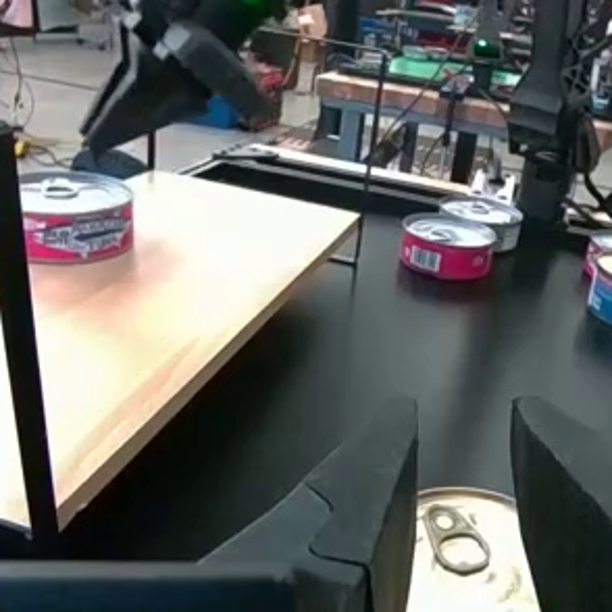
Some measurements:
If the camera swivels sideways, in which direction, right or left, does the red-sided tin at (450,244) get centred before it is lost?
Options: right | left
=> right
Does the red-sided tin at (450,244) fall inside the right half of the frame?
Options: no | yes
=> yes
